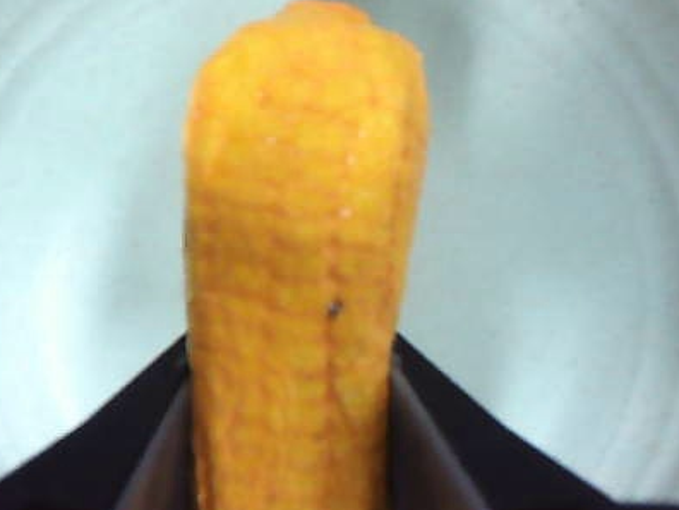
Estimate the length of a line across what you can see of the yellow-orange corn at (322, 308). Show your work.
True size ≈ 3.0 cm
Edges: (188, 308), (398, 309)
Size in the image = √((398 − 188)² + (309 − 308)²) = 210 px
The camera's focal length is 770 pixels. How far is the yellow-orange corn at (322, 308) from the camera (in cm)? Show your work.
Distance from the camera = focal length × true size / size in the image = 770 × 3.0 / 210 = 11.0 cm
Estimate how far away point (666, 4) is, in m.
0.146
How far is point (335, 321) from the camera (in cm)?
10.2
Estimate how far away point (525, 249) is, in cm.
16.4
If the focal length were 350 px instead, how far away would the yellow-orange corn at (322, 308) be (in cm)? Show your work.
Distance from the camera = focal length × true size / size in the image = 350 × 3.0 / 210 = 5.0 cm
